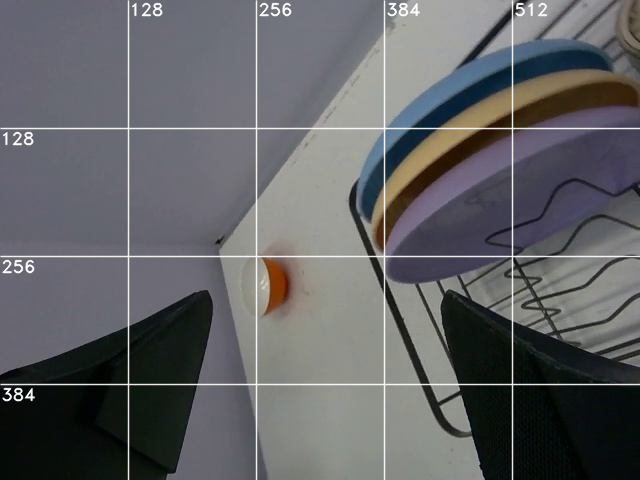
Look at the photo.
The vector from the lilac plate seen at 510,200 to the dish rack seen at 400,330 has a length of 27.3 centimeters.
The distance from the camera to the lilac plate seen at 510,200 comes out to 26.9 centimeters.
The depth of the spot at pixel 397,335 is 50.7 centimeters.
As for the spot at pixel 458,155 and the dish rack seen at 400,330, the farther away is the dish rack seen at 400,330.
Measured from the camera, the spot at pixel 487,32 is 41.0 centimeters away.
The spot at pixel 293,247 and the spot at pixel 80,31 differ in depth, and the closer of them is the spot at pixel 80,31.
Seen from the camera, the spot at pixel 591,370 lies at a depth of 7.3 centimeters.
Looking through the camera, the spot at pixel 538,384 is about 8.1 centimeters away.
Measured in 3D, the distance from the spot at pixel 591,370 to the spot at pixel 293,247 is 64.3 centimeters.
